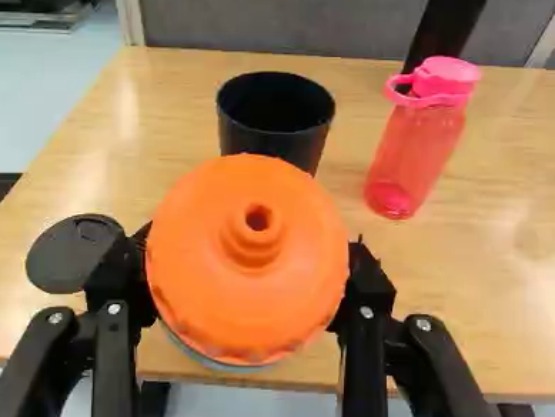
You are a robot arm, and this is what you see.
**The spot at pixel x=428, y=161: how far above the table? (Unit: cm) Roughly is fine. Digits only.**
9

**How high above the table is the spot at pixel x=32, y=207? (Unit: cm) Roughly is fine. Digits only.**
0

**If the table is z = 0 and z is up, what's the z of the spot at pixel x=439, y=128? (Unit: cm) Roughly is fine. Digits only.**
13

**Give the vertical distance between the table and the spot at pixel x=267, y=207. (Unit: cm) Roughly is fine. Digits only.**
22

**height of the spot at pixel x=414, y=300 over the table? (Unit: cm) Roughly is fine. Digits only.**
0

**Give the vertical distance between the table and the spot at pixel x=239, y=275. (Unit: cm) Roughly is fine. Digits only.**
21

